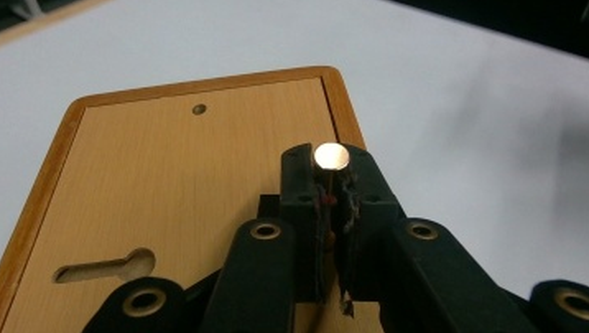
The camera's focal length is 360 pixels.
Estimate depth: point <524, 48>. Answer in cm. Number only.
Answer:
36.9
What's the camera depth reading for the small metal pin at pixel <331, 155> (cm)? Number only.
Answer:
8.6
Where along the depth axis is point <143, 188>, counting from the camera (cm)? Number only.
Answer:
14.5
